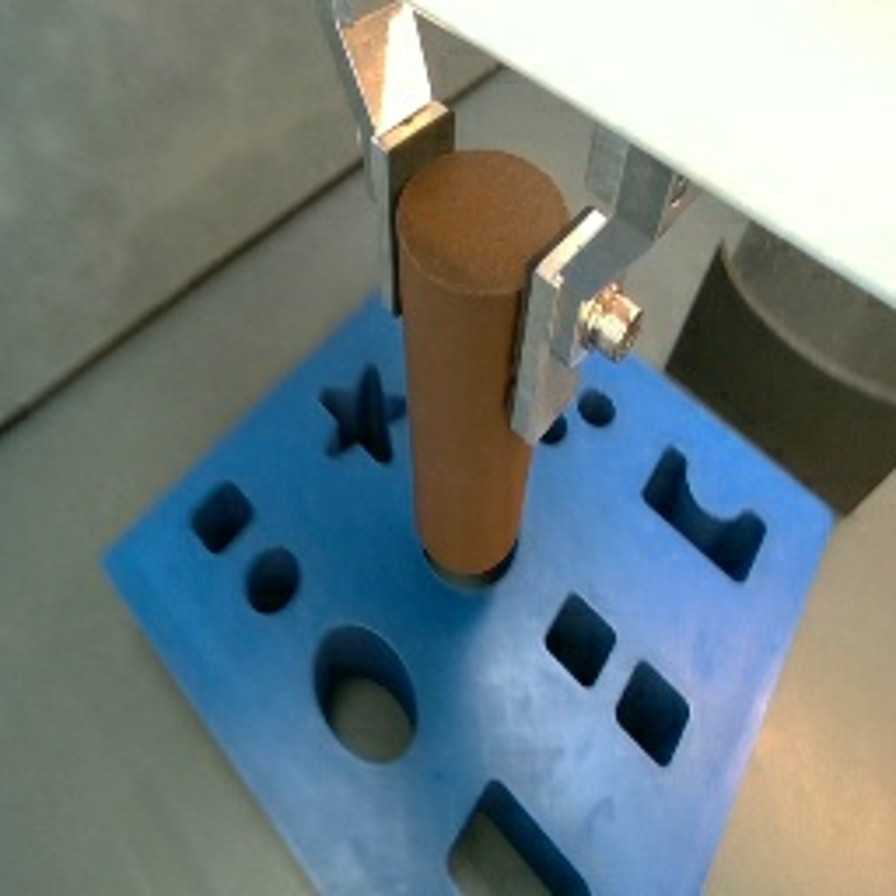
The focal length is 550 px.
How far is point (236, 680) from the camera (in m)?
0.203
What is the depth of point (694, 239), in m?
0.416
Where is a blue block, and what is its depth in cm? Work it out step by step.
Location: (603, 701)
Opposite edges: (153, 508), (758, 727)
Apparent size = √((758 - 153)² + (727 - 508)²) = 643 px
Physical size ≈ 25.1 cm
Depth = focal length × physical size / apparent size = 550 × 25.1 / 643 = 21.5 cm
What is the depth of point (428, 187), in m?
0.135
